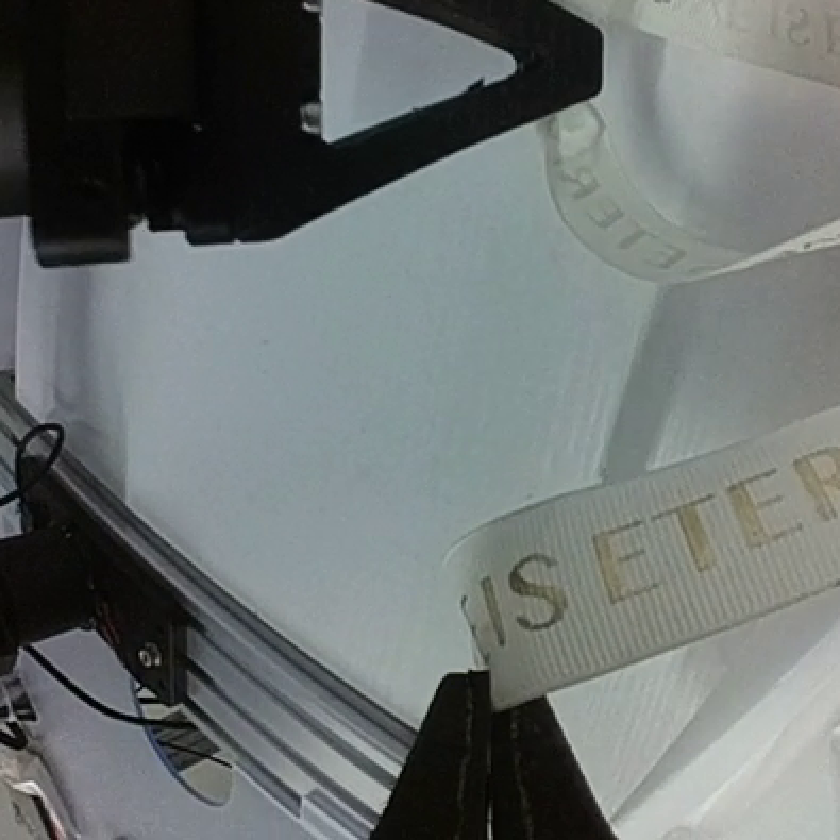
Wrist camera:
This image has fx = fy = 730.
Estimate the sideways and vertical offset of the printed cream ribbon near (602, 577) from the gripper's line of sight. (in centimetres) -> right 1.3, then up 2.0
Along the approach axis only, how far from the fingertips to the printed cream ribbon near (602, 577) (centimetres)? Just the number. -> 0.5
